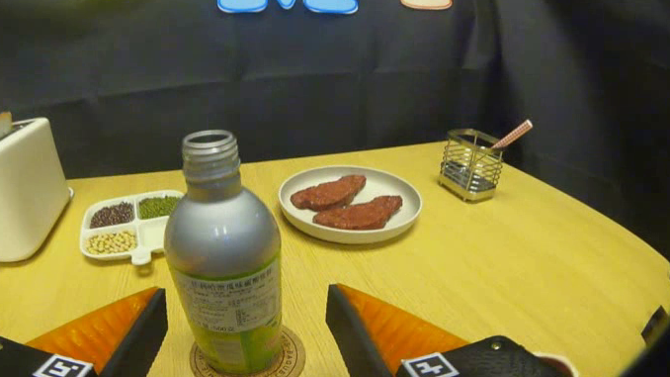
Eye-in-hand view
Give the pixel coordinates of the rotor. I can't tell, because I don't see any rotor.
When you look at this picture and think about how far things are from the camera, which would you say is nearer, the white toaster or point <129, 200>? the white toaster
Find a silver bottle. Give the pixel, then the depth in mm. <225, 257>, 132 millimetres
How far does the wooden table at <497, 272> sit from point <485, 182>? 220 millimetres
